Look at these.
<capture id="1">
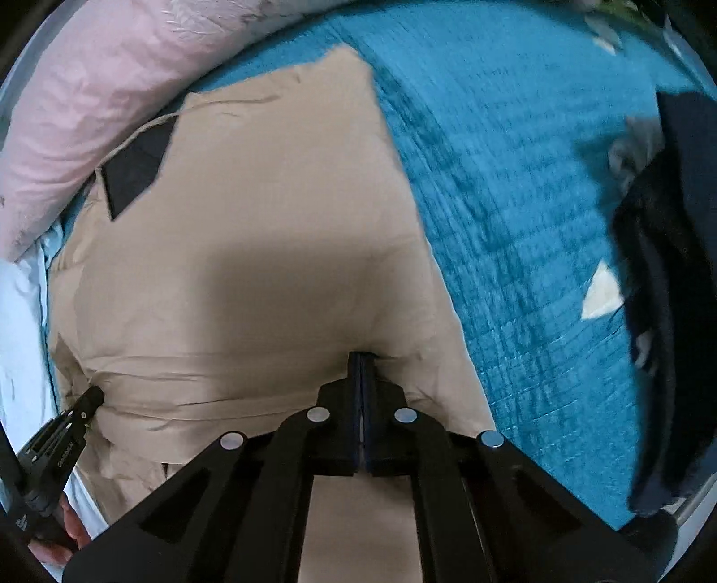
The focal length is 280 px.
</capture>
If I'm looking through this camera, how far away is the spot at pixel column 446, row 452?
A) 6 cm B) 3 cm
A) 6 cm
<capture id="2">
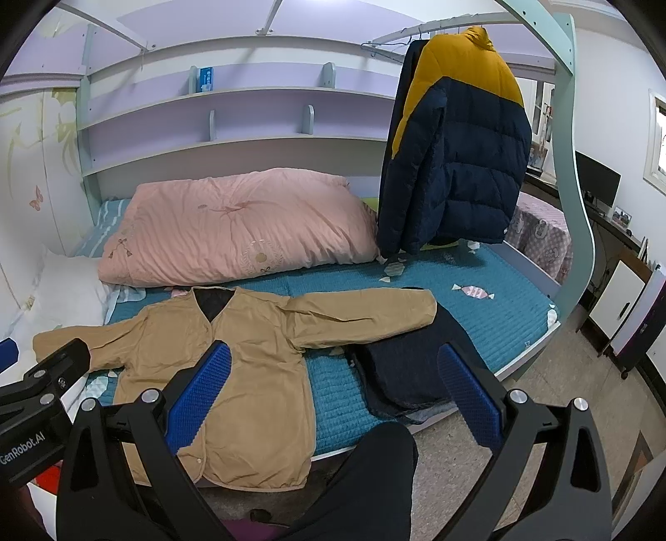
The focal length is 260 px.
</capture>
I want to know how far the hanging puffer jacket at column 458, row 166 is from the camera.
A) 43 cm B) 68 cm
B) 68 cm
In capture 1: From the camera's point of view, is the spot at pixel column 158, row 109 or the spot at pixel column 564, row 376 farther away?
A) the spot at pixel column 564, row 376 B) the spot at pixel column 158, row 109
B) the spot at pixel column 158, row 109
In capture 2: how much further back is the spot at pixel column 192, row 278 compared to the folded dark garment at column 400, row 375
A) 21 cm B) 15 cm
A) 21 cm
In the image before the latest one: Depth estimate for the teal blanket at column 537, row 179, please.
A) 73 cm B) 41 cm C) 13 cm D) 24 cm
C) 13 cm
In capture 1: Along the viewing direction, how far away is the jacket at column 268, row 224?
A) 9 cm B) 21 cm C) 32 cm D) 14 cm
D) 14 cm
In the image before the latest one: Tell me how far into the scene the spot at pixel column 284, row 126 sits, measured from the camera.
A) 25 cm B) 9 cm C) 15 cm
C) 15 cm
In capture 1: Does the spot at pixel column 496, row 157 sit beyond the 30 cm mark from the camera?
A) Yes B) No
B) No
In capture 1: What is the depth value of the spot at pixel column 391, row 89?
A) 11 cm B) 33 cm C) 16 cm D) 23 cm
C) 16 cm
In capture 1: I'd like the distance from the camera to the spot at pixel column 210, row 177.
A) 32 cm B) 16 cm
B) 16 cm
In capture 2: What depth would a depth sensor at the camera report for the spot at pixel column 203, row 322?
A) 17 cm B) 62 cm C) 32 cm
B) 62 cm
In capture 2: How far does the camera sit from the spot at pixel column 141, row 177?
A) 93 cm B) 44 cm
A) 93 cm
